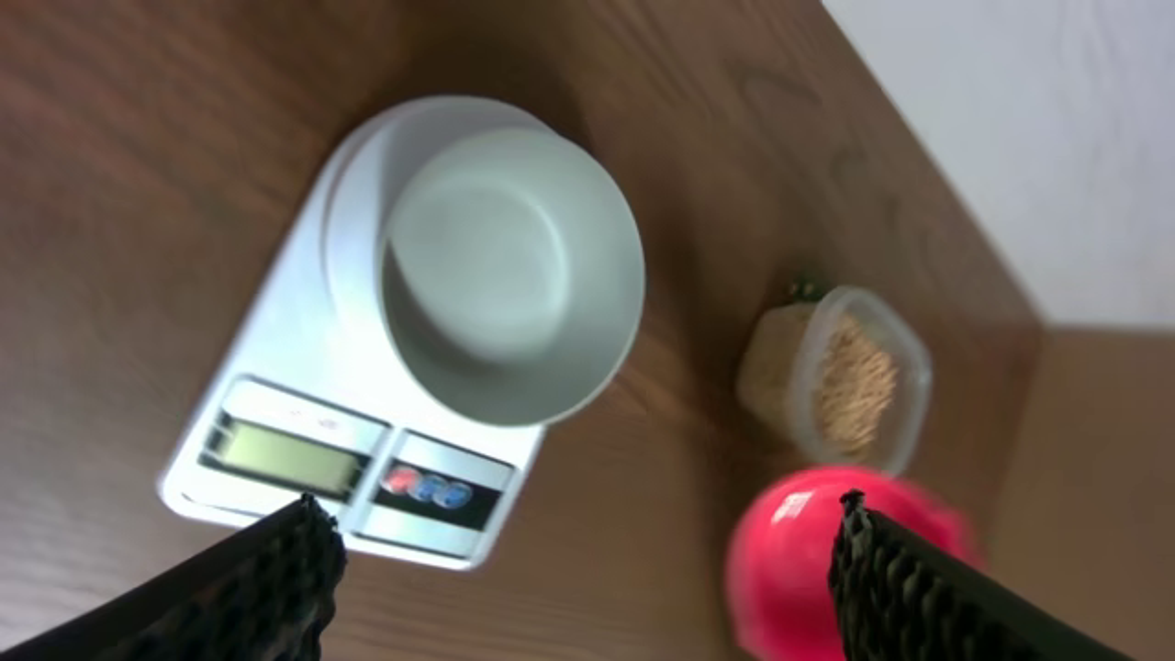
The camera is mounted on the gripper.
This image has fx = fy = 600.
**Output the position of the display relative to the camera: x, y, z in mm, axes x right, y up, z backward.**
-136, -50, -248

